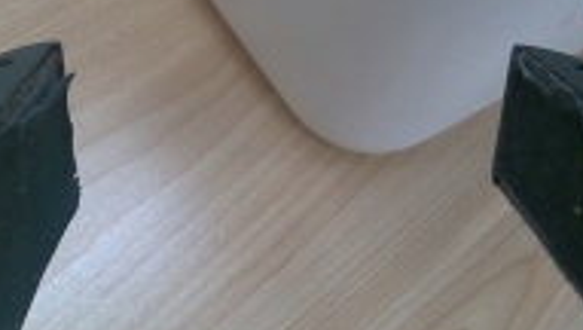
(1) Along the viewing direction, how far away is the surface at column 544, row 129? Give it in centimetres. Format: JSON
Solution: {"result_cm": 9.9}
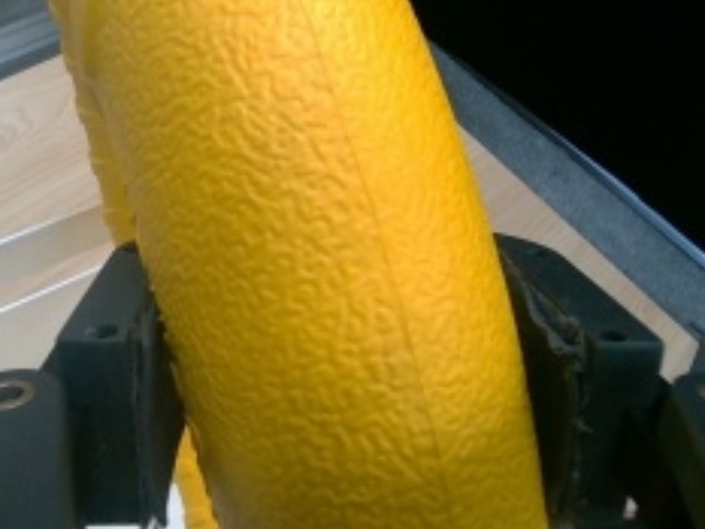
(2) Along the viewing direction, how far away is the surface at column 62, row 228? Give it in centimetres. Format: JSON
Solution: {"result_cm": 29.7}
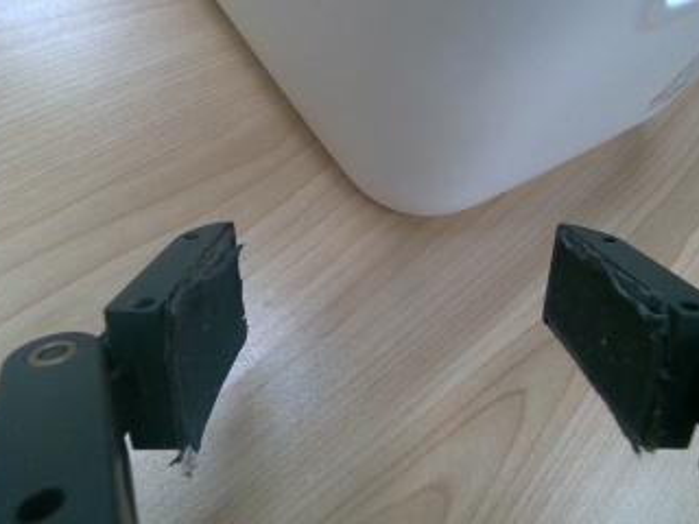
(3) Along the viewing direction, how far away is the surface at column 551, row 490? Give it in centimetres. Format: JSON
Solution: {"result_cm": 13.7}
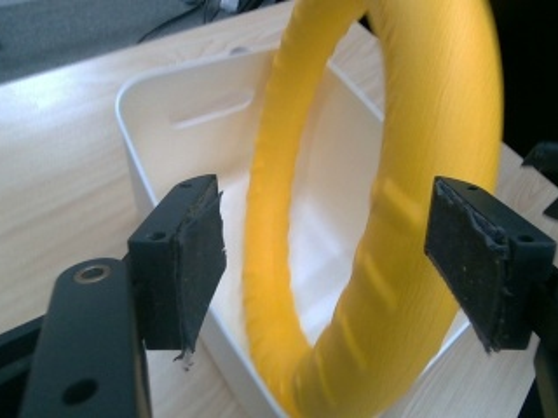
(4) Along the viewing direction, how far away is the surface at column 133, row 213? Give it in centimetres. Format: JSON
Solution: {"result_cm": 37.2}
